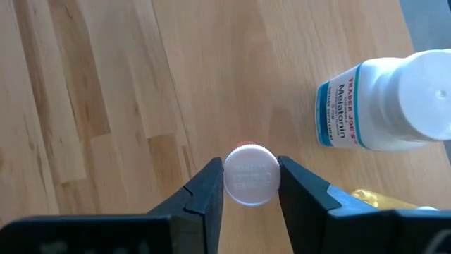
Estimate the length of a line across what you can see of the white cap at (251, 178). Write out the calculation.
Physical size ~ 2.7 cm
Edges: (251, 144), (251, 206)
Apparent size = 206 - 144 = 62 px
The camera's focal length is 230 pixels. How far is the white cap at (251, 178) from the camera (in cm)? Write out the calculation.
Depth = focal length * physical size / apparent size = 230 * 2.7 / 62 = 10.0 cm
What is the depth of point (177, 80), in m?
0.17
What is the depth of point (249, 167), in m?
0.10
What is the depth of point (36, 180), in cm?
29.4
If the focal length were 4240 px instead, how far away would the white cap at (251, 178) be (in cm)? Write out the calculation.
Depth = focal length * physical size / apparent size = 4240 * 2.7 / 62 = 184.6 cm
